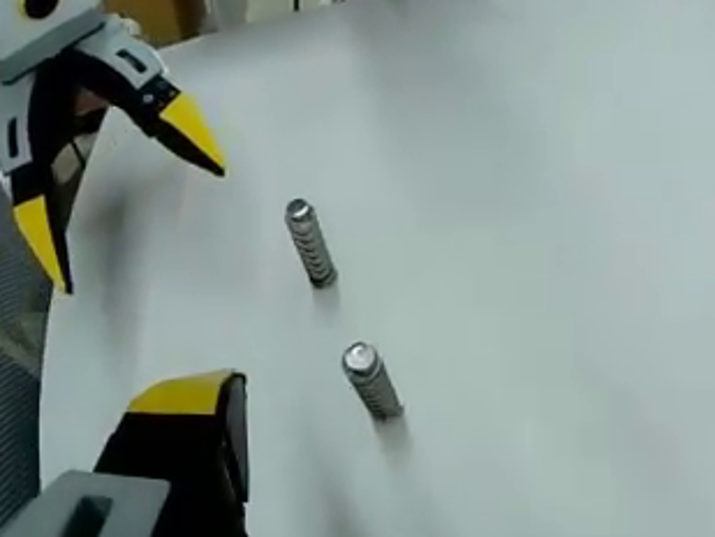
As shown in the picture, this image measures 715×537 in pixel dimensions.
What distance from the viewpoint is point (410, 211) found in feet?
0.99

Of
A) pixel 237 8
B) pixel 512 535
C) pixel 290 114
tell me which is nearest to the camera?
pixel 512 535

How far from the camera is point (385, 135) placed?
1.154 feet

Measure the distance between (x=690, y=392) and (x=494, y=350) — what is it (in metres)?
0.10

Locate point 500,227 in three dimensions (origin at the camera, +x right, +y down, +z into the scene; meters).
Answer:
(0.085, -0.024, 0.281)

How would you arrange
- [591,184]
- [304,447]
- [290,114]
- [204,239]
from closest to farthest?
[304,447] < [591,184] < [204,239] < [290,114]

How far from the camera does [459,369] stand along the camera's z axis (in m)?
0.23

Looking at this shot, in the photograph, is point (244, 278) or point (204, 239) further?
point (204, 239)

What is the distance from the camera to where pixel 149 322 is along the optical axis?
0.28 metres

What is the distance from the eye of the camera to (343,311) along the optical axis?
267 millimetres

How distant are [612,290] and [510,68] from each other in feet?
0.78

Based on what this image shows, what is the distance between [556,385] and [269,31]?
0.47 m

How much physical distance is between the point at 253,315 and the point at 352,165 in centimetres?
12.9

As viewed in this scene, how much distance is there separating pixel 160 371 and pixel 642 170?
332mm

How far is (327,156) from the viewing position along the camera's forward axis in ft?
1.14

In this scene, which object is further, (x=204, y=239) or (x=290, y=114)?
(x=290, y=114)

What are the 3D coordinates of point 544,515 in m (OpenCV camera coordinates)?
(0.070, 0.110, 0.183)

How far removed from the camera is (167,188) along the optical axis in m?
0.36

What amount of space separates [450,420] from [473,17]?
0.42 m

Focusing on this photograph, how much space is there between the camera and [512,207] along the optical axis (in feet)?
0.95

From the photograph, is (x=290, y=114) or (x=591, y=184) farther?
(x=290, y=114)

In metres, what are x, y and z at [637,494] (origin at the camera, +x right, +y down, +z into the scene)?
(0.112, 0.107, 0.176)

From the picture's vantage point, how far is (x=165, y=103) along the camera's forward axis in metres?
0.24
